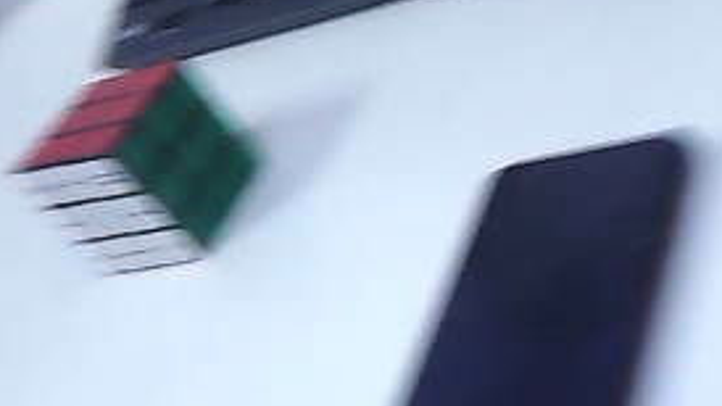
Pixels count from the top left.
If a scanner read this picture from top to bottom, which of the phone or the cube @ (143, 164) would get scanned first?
the cube

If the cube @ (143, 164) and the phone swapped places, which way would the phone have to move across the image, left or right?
left

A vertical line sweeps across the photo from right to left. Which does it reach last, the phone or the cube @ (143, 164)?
the cube

